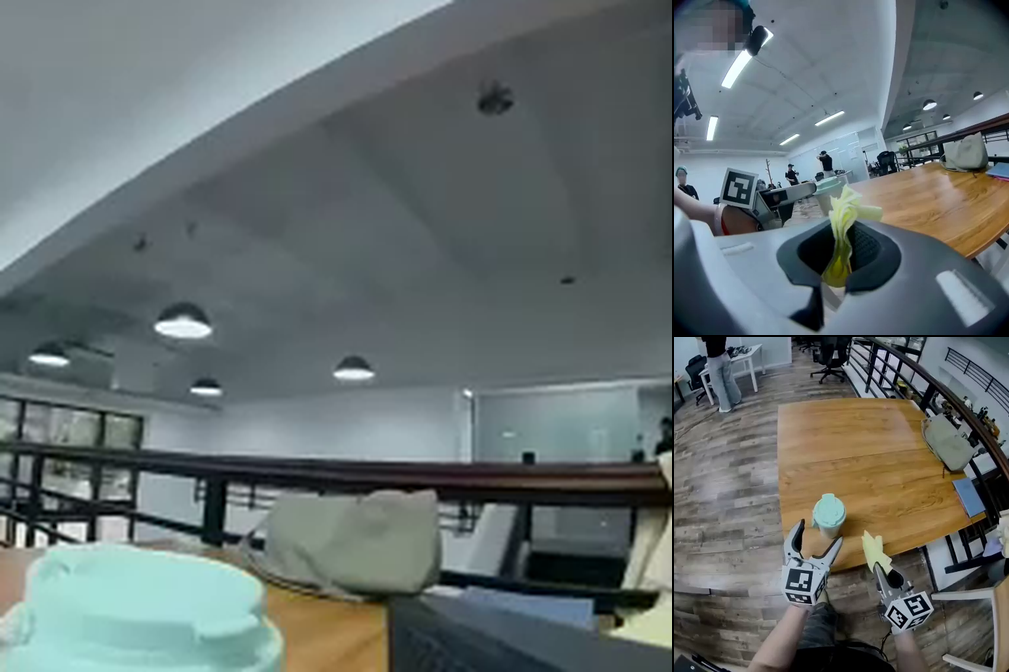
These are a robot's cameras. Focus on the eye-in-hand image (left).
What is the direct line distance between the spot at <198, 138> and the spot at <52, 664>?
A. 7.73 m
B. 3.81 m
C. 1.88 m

C.

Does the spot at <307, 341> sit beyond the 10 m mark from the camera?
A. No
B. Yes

A.

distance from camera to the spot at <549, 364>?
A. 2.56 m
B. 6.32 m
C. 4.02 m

B.

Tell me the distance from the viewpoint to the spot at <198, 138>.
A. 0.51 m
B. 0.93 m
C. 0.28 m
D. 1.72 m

D.

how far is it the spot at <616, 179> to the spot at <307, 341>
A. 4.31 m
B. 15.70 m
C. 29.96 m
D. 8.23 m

A.

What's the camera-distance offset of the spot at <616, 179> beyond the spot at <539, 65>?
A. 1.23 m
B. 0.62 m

A.

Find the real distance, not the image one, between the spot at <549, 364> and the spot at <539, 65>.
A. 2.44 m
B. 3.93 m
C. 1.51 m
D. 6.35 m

B.

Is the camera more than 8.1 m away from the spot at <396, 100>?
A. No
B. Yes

A.

